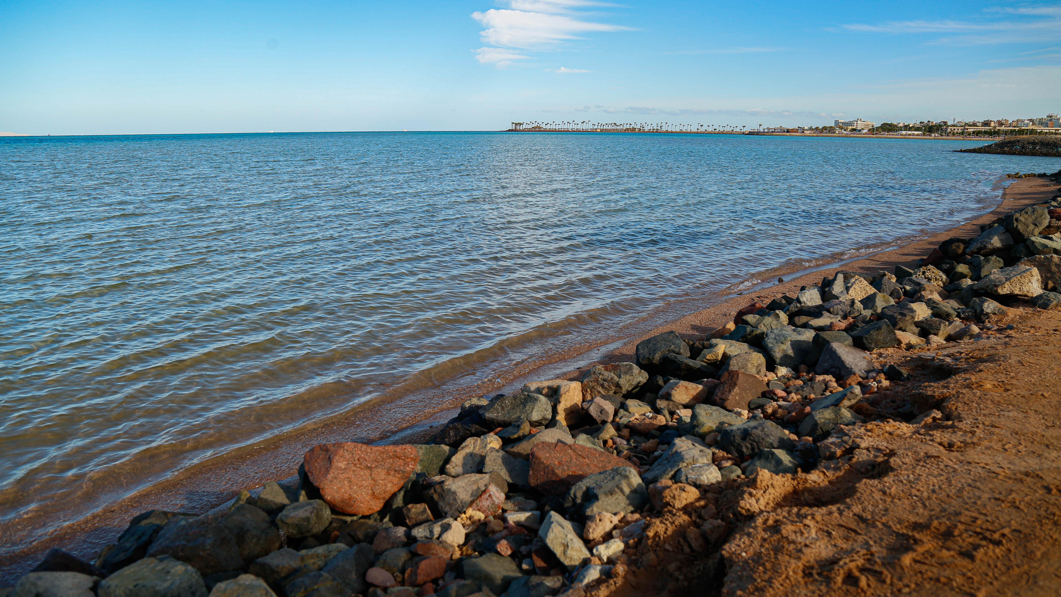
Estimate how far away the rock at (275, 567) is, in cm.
380.3
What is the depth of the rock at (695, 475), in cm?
405.5
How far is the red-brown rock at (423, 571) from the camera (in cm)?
374.4
